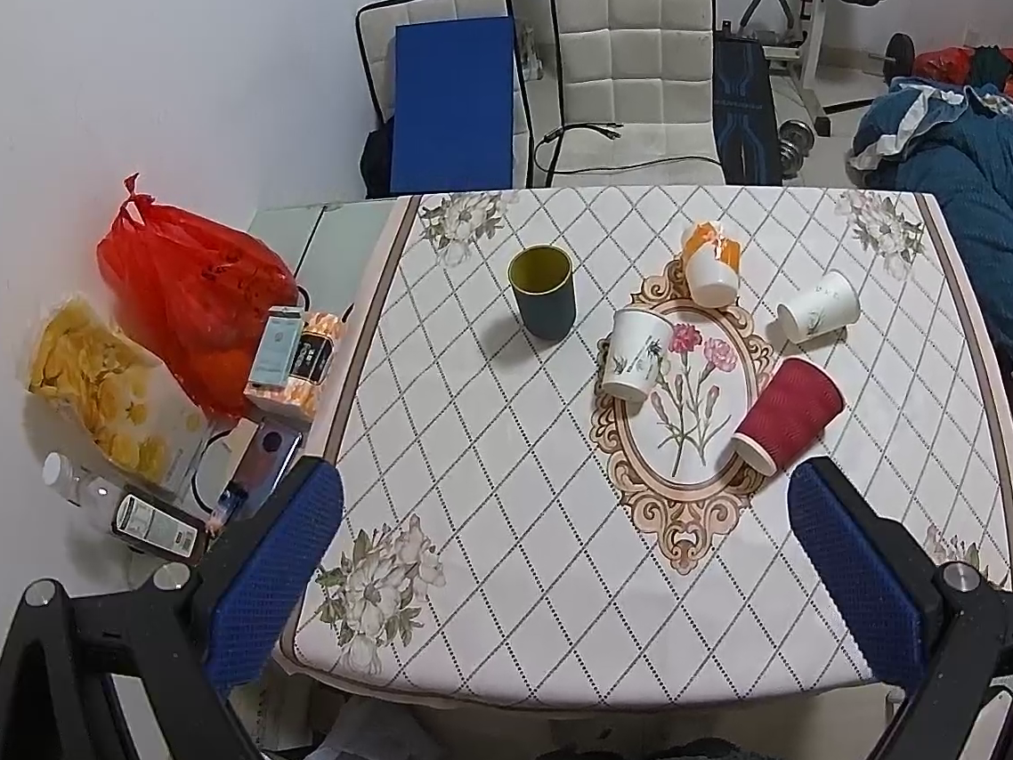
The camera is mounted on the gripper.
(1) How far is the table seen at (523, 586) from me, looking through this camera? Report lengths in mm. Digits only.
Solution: 500
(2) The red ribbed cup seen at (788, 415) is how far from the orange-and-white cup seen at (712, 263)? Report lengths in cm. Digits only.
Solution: 21.0
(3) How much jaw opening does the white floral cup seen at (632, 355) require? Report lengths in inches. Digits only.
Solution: 2.3
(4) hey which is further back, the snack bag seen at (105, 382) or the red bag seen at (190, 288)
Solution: red bag
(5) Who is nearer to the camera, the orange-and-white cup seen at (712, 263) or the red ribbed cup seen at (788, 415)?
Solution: red ribbed cup
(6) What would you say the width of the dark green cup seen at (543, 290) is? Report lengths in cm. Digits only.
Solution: 6.5
